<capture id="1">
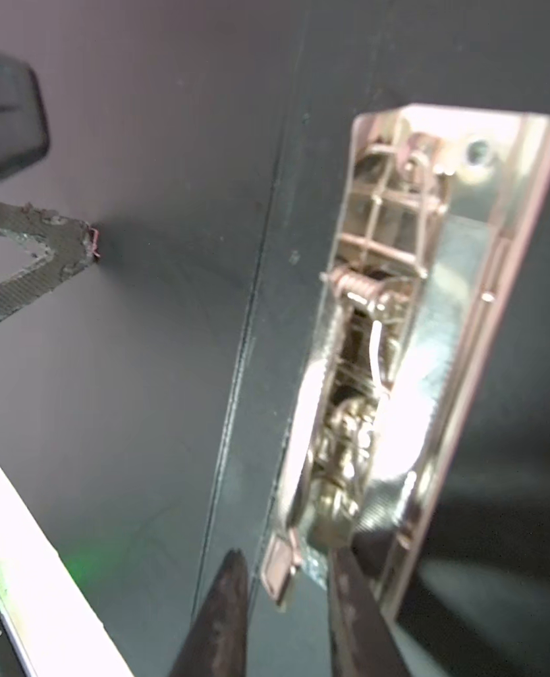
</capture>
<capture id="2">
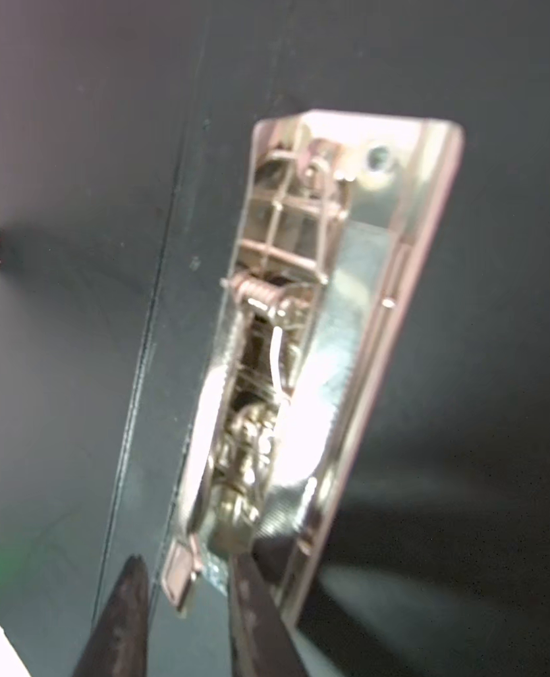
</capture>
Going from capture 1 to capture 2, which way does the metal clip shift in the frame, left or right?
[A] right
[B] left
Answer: B
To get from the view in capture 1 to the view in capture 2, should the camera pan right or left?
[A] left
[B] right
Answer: B
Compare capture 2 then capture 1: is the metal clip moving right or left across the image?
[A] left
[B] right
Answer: B
